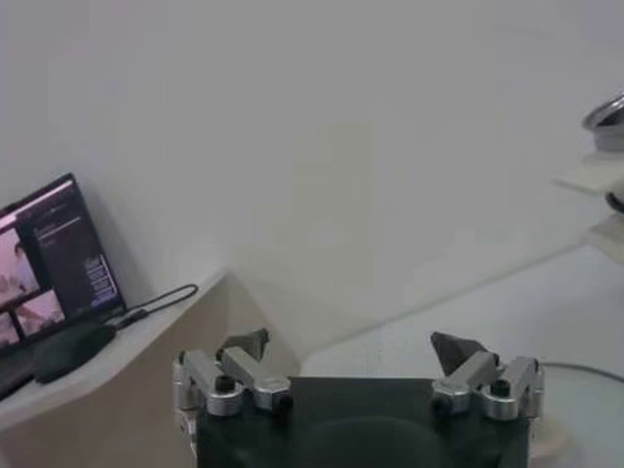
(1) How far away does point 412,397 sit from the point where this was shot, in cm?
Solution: 15.3
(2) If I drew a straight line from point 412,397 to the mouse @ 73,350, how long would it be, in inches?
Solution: 18.5
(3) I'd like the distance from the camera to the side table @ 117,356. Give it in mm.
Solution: 473
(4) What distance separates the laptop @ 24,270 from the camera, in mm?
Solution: 796
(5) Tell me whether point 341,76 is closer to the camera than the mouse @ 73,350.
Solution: No.
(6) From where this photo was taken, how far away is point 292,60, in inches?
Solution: 25.1
